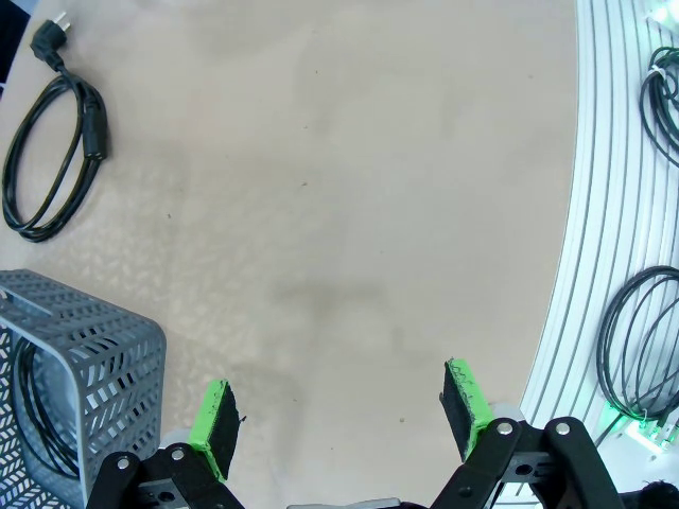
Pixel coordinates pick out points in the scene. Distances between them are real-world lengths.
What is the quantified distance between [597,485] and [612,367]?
48.0cm

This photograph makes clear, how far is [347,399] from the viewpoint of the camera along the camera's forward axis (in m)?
0.29

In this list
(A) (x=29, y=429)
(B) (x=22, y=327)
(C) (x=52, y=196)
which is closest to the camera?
(B) (x=22, y=327)

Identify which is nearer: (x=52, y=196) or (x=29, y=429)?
(x=52, y=196)

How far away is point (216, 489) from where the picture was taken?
7.3 cm

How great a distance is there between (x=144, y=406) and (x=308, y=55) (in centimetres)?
30.7

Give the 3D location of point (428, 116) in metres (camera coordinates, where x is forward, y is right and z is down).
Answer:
(0.271, 0.067, -0.108)

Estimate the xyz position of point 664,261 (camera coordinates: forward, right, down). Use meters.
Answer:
(0.408, 0.464, 0.003)

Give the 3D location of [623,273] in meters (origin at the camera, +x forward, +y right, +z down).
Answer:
(0.414, 0.378, 0.018)

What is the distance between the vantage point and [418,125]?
0.27 meters

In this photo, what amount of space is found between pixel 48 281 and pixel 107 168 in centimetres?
12.3

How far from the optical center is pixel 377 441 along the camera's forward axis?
290mm

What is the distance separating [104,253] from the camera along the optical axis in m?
0.29

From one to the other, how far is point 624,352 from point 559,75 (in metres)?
0.38

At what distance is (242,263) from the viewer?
0.28m

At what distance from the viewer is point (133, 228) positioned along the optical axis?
28.9 cm

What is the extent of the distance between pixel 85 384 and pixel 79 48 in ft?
1.06

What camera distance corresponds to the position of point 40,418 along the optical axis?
0.30 metres

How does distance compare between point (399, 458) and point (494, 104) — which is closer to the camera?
point (494, 104)

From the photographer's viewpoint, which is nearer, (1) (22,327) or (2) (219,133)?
(1) (22,327)

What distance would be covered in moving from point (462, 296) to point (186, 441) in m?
0.23

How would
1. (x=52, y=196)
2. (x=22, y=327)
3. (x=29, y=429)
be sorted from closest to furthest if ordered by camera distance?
(x=22, y=327) → (x=52, y=196) → (x=29, y=429)

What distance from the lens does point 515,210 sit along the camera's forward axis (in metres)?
0.27
